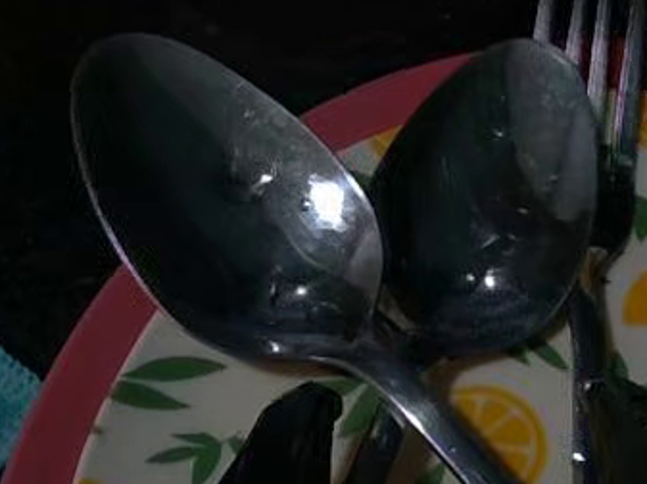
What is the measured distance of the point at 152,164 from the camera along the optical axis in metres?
0.127

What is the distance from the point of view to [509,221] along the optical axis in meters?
0.127

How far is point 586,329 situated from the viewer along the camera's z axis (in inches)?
5.02

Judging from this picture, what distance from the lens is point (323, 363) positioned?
4.75 inches

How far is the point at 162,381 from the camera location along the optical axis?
0.414ft

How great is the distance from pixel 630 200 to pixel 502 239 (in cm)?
3.3

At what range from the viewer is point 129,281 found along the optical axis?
5.35 inches

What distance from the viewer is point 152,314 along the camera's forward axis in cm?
13.3

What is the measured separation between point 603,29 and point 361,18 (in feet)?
0.223

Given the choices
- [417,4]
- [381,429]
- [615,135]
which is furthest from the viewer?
[417,4]

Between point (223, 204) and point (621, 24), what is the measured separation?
0.099m

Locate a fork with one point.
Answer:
[598, 98]

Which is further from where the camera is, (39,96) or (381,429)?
(39,96)

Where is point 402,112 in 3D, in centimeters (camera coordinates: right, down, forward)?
(1.6, -2.6, 16.1)

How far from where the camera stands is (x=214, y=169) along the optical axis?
0.128 metres

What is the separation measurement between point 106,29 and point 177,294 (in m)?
0.114

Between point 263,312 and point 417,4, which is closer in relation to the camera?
point 263,312

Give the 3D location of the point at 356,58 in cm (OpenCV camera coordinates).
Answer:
(0.8, -4.5, 19.8)
